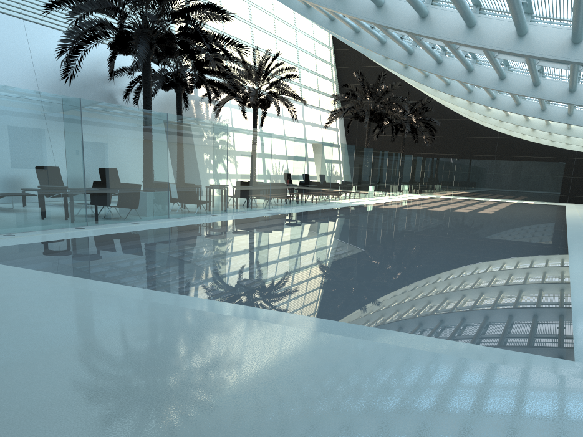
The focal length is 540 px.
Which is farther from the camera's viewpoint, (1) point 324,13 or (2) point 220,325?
(1) point 324,13

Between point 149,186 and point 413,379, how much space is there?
1131 cm

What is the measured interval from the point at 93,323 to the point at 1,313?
3.16 ft

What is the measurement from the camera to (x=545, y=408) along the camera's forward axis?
3.40 metres

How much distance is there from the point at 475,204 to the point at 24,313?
29834 mm

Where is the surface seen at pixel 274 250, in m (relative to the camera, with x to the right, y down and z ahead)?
(-0.31, 0.60, 10.16)

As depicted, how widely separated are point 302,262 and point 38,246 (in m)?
4.53

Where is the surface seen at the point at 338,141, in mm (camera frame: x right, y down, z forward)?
(3597, -5798, 43530)

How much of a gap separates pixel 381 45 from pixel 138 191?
9.25 metres

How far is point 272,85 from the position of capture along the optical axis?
88.2 feet

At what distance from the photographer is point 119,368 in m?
3.79

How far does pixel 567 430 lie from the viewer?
10.1 ft

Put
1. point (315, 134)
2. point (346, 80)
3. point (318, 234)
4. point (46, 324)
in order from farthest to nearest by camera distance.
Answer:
point (346, 80)
point (315, 134)
point (318, 234)
point (46, 324)

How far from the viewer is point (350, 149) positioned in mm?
26699

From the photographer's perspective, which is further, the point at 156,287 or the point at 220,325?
the point at 156,287

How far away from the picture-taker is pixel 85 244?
986 centimetres

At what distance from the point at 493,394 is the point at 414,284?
3.99 metres

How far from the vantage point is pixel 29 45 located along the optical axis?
19.1m

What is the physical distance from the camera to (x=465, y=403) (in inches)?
135

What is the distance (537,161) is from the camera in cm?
3784

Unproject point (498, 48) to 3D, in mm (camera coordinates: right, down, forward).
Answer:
(3923, -3161, 11038)

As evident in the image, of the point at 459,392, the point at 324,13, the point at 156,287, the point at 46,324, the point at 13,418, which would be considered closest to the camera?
the point at 13,418

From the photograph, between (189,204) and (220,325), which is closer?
(220,325)
